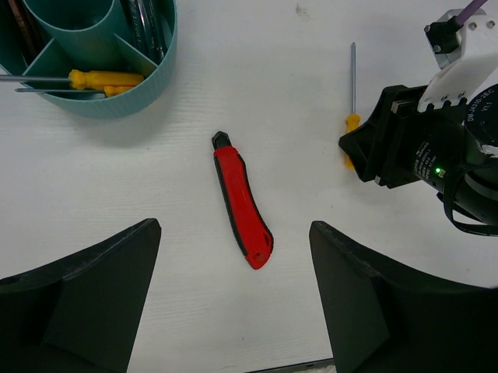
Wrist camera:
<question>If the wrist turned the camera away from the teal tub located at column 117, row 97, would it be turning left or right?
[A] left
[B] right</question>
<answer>[B]</answer>
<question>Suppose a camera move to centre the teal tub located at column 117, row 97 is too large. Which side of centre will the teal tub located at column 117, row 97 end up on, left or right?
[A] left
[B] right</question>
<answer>[B]</answer>
